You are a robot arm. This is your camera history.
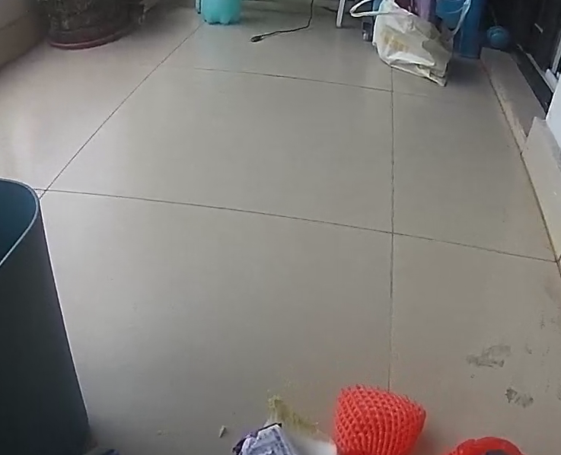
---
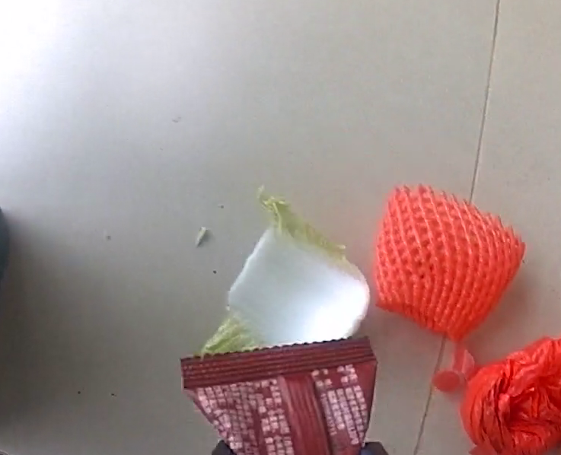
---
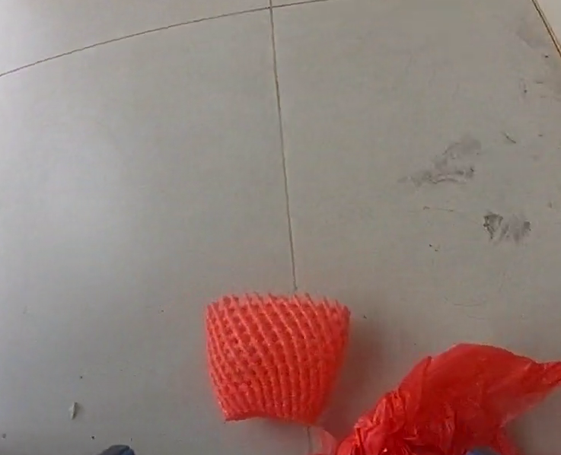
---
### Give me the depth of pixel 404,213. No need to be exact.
Its depth is about 0.4 m.

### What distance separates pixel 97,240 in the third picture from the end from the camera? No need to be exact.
Looks like 0.8 m.

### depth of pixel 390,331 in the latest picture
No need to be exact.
About 0.4 m.

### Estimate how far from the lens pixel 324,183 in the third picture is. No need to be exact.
It's roughly 0.4 m from the lens.

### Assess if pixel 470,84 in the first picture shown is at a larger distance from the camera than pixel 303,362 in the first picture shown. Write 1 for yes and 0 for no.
1

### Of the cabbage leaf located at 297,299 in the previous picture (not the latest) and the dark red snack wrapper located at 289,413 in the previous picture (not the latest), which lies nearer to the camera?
It looks like the dark red snack wrapper is nearer.

